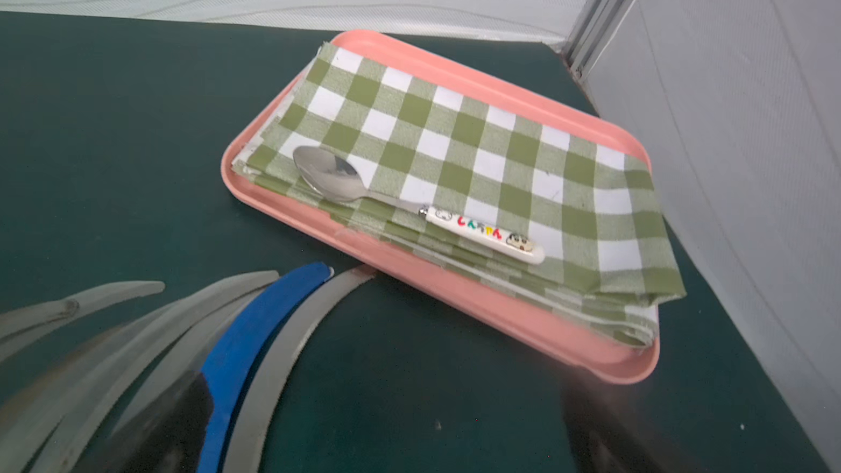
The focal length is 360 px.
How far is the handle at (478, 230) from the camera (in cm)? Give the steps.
Physical size ~ 8.4 cm
Opposite edges: (426, 210), (544, 256)
Size in pixels = sqrt((544 - 426)**2 + (256 - 210)**2) = 127 px
Depth = focal length * physical size / size in pixels = 360 * 8.4 / 127 = 23.8 cm
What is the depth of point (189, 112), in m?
0.310
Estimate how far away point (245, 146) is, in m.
0.275
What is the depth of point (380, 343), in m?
0.220
